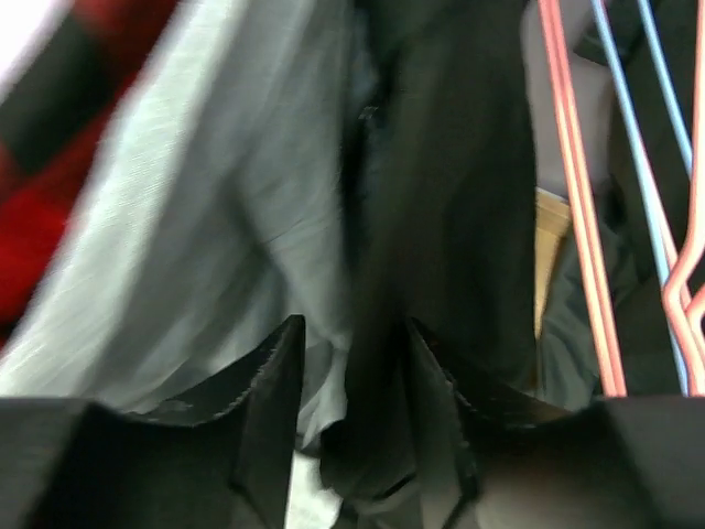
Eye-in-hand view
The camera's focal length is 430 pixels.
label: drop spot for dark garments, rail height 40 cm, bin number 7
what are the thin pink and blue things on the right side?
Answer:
they look like clothes hangers.
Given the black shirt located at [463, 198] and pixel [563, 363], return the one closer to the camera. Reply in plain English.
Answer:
Of the black shirt located at [463, 198] and pixel [563, 363], the one in front from the camera's view is the black shirt located at [463, 198].
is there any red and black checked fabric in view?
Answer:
yes, there is
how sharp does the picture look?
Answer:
it's fairly blurry, especially the cloth on the left.
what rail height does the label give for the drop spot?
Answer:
40 cm
